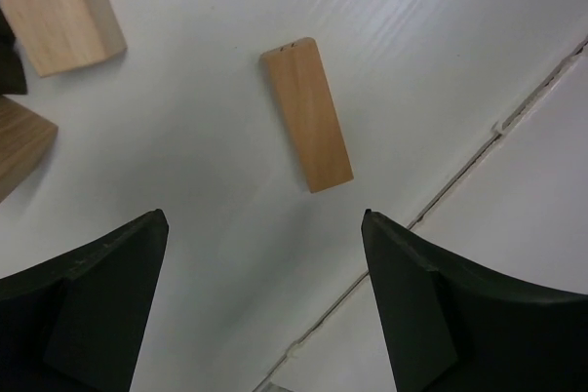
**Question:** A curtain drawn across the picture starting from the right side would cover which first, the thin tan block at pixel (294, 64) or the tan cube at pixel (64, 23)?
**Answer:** the thin tan block

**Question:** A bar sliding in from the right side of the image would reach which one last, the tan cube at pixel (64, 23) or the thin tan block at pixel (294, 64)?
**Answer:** the tan cube

